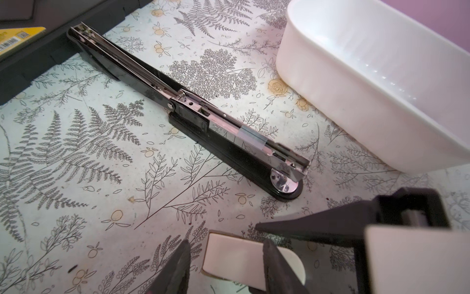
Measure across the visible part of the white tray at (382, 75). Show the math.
Physical size ≈ 16.4 cm
Edge pixels: (349, 133), (416, 21)
Size in the image = √((416 − 349)² + (133 − 21)²) = 131 px
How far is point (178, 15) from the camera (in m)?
0.259
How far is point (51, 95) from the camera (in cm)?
17.3
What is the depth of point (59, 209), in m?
0.134
